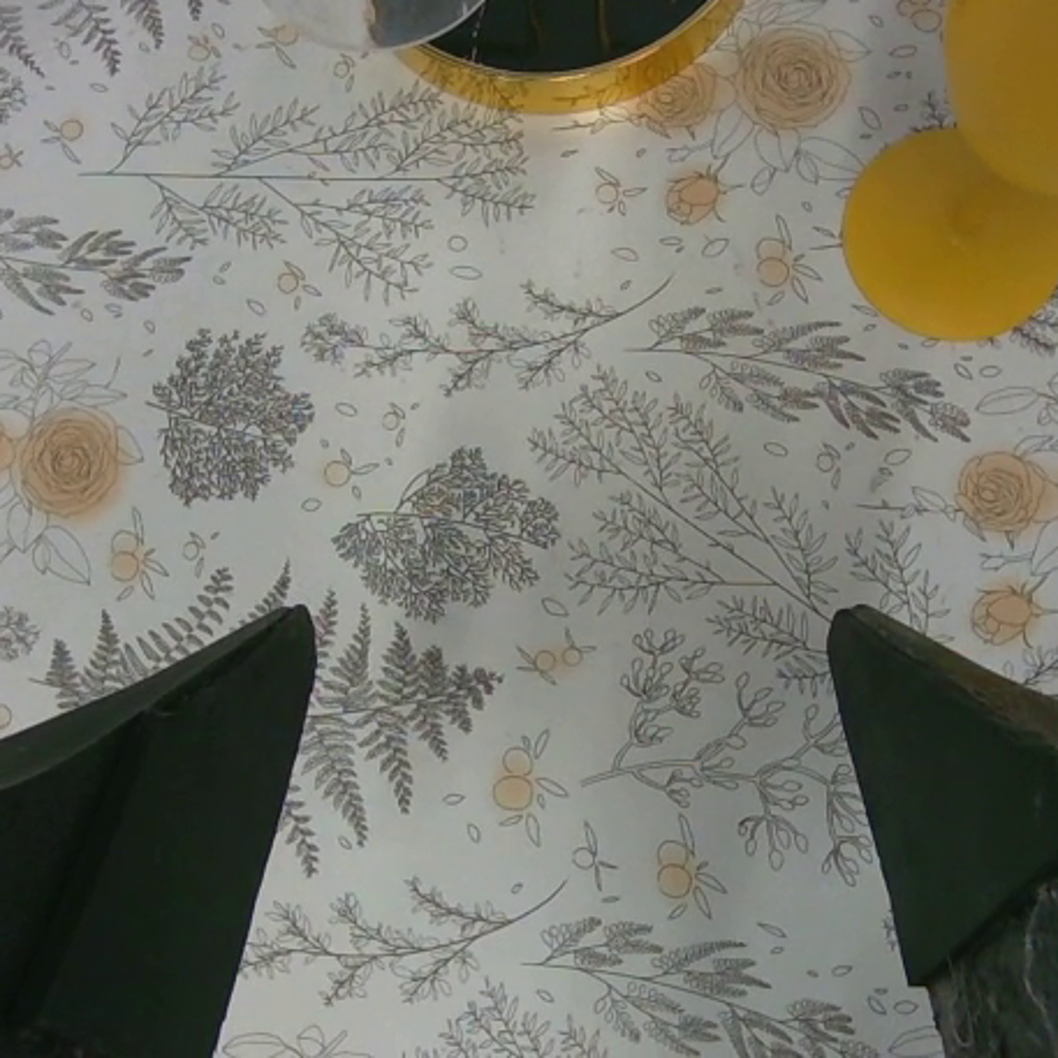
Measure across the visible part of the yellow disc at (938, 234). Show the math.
Real span ~ 7.4 cm
Edges: (857, 181), (1042, 304)
Span in the image = sqrt((1042 - 857)**2 + (304 - 181)**2) = 222 px
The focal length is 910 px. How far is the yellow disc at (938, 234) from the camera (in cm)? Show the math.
Depth = focal length * real span / span in the image = 910 * 7.4 / 222 = 30.3 cm
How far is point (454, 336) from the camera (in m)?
0.31
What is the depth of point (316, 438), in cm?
31.3
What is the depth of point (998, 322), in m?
0.30
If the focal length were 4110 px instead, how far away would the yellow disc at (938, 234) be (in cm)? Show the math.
Depth = focal length * real span / span in the image = 4110 * 7.4 / 222 = 137.0 cm
